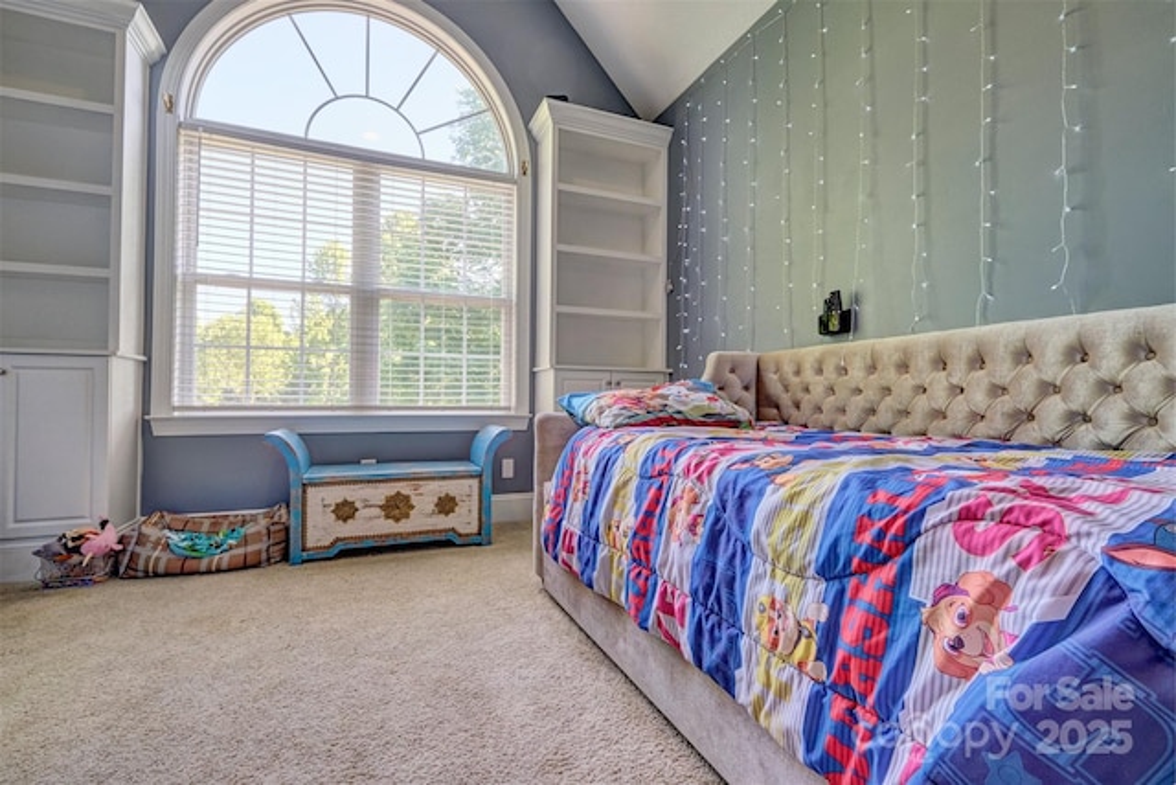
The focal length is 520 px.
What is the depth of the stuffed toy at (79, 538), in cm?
206.3
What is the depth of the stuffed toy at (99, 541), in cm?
207.2
